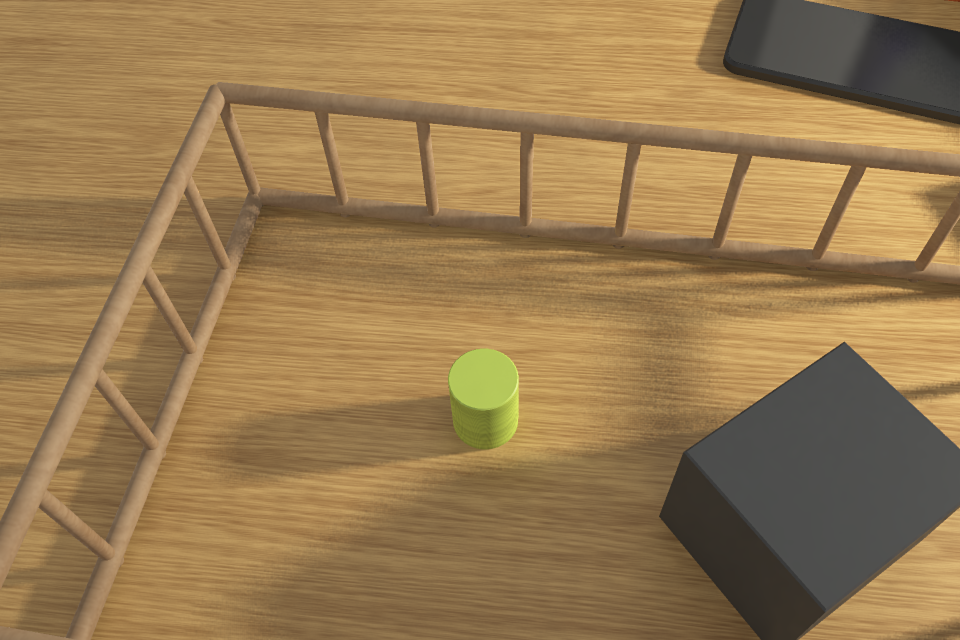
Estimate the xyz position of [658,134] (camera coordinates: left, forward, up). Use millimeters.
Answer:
(-77, 383, 80)

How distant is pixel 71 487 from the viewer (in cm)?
39.0

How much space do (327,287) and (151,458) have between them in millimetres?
117

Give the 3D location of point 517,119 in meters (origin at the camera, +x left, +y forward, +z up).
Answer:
(-0.016, 0.390, 0.088)

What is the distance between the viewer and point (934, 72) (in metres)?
0.503

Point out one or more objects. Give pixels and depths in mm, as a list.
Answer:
- box (812, 493): 309 mm

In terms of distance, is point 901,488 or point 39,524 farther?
point 39,524

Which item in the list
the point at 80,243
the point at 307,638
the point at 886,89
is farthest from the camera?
the point at 886,89

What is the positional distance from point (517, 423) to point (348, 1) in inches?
12.54

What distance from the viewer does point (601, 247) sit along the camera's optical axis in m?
0.453

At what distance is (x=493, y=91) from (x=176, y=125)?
0.184 m

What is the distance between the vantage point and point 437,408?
0.406 metres

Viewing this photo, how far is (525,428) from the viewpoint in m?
0.399

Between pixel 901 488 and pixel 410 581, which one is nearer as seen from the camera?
pixel 901 488

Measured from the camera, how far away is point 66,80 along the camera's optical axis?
535 millimetres

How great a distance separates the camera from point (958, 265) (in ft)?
1.443

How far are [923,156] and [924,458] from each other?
13.2 centimetres

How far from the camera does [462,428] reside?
384 millimetres
